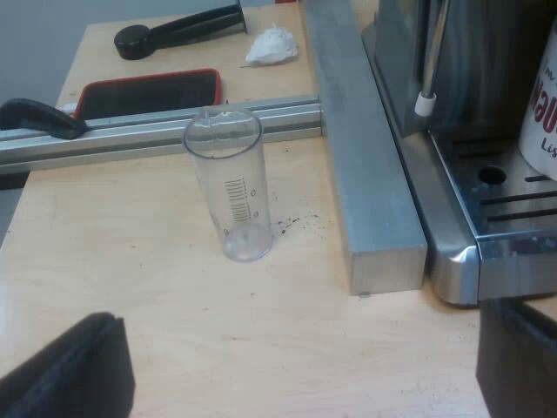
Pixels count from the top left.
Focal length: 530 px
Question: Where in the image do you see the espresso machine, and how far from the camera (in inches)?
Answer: (473, 61), 14.6 in

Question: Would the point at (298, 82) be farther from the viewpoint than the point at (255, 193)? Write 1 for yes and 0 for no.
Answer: 1

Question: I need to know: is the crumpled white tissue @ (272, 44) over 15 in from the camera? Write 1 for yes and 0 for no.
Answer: 1

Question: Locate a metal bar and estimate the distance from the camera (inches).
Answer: (361, 148), 16.2 in

